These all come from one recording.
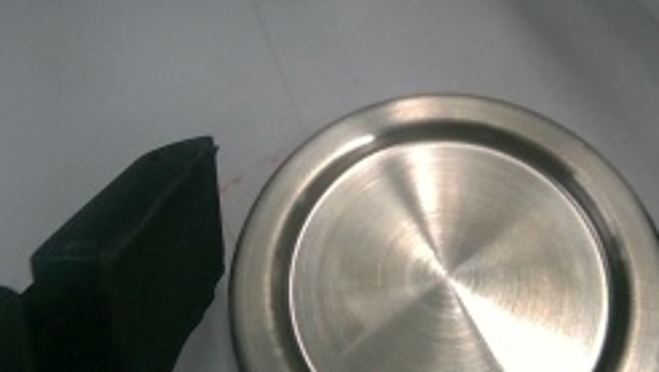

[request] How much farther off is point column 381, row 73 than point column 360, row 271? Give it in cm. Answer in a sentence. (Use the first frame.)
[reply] Point column 381, row 73 is farther by 6 cm.
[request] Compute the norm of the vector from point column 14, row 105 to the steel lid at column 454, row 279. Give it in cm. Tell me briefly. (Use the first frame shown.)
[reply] About 12 cm.
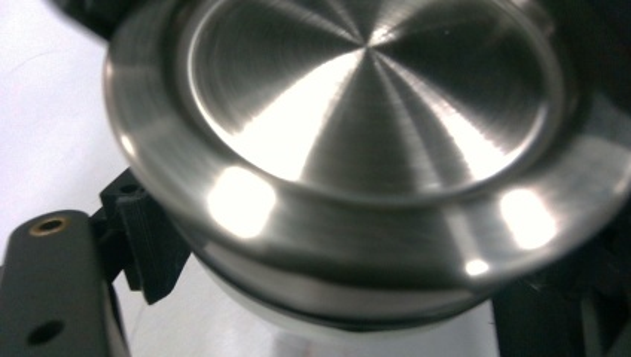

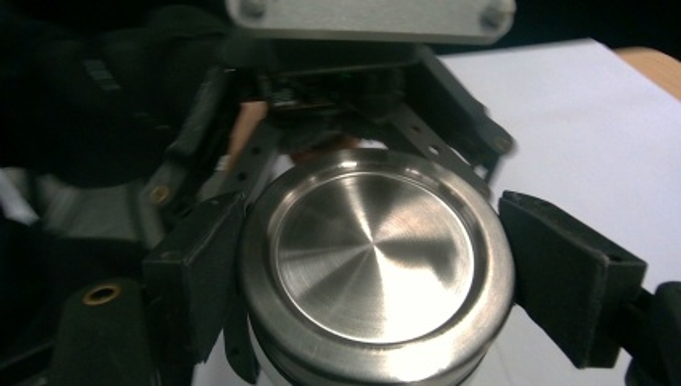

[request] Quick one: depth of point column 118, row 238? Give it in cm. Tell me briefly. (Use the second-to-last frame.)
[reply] Close to 8 cm.
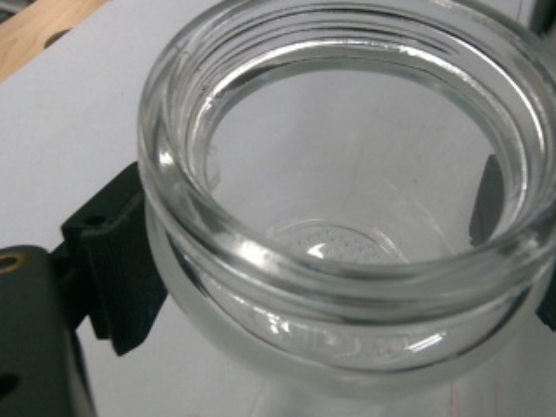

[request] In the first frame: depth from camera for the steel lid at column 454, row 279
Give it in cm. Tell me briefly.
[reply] Depth: 8 cm.
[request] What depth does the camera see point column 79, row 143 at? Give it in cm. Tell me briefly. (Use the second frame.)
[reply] 23 cm from the camera.
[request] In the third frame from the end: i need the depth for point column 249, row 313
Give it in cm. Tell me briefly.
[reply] Roughly 18 cm.
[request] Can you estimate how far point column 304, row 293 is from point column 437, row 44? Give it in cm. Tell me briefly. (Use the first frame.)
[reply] Roughly 8 cm in a straight line.
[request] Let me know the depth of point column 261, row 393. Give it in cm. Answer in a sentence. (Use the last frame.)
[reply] I'd estimate 19 cm.
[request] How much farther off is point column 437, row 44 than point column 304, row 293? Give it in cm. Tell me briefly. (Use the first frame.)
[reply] About 6 cm.
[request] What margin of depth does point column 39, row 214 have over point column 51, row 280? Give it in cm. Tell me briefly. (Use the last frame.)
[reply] By about 19 cm.
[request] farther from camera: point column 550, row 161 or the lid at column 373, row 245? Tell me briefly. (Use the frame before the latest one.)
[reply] Probably point column 550, row 161.
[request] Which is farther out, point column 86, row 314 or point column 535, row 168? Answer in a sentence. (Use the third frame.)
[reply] Point column 535, row 168 is the farther one.
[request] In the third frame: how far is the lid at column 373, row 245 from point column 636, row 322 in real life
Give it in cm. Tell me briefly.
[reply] Estimated: 5 cm.
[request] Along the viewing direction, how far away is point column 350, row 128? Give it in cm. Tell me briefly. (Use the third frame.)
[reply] Estimated at 13 cm.
